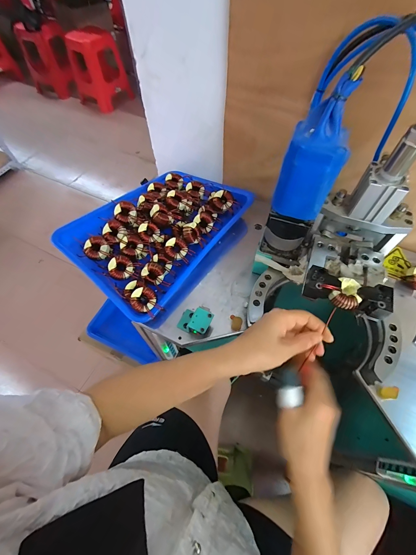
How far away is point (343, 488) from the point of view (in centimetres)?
56.3

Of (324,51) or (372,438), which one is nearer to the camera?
(324,51)

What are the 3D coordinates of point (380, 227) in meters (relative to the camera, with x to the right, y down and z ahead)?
(0.240, -0.069, 0.353)

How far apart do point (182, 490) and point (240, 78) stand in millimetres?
589

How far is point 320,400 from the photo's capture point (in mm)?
318

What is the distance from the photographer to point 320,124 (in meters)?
0.251

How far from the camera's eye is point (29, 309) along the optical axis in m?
1.496

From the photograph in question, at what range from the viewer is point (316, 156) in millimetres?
256

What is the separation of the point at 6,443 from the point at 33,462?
2.7 cm

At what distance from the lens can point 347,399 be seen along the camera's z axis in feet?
2.501

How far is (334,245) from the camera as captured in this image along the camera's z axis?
0.370 metres

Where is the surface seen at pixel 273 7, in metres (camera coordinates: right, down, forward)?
(0.081, -0.334, 0.315)

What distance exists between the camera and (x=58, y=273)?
1595 mm

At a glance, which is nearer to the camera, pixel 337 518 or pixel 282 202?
pixel 282 202

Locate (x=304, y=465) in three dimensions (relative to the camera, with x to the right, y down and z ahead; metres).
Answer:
(0.112, 0.218, 0.293)

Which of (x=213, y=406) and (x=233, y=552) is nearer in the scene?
(x=233, y=552)

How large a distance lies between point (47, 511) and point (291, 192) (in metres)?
0.367

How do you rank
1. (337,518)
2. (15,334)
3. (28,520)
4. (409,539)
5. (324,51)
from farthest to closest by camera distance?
1. (15,334)
2. (409,539)
3. (337,518)
4. (324,51)
5. (28,520)

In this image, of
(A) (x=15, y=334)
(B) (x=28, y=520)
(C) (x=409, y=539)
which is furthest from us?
(A) (x=15, y=334)

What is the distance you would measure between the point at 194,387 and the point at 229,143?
1.460 ft

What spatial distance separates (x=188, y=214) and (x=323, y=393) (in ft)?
1.281

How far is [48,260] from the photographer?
1562 millimetres

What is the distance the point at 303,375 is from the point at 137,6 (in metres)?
0.611
